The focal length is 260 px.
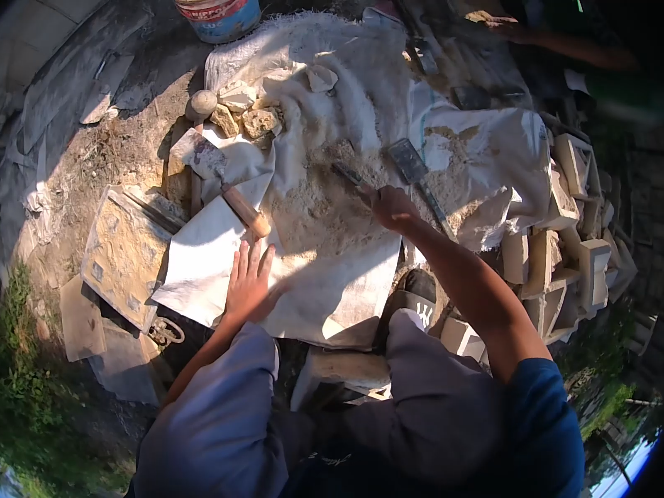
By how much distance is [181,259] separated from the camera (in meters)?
0.383

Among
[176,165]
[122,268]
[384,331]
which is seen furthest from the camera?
[384,331]

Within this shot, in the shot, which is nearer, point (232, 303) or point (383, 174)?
point (232, 303)

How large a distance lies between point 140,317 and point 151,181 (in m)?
0.318

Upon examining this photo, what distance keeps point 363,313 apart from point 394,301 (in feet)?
0.265

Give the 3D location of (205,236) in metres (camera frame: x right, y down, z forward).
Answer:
(-0.226, -0.024, 0.418)

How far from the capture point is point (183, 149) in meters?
0.403

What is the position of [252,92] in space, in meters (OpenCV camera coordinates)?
(-0.165, -0.346, 0.463)

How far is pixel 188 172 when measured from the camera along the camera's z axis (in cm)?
47.5

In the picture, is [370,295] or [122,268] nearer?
[122,268]

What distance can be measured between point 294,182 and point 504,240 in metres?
0.597

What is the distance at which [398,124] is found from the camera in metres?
0.515

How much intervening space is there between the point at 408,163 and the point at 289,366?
0.553m

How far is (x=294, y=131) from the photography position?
0.500m

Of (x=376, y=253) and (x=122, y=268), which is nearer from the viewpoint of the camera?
(x=122, y=268)

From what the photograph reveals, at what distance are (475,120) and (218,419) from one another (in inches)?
29.79

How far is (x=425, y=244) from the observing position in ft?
1.367

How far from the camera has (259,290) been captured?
0.498 meters

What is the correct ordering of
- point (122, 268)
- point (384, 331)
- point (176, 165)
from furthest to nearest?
point (384, 331), point (176, 165), point (122, 268)

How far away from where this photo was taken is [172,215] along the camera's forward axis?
0.488m

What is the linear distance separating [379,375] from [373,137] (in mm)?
522

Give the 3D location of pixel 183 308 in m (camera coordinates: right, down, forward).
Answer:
(-0.289, 0.115, 0.430)

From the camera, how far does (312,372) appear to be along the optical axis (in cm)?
47.7
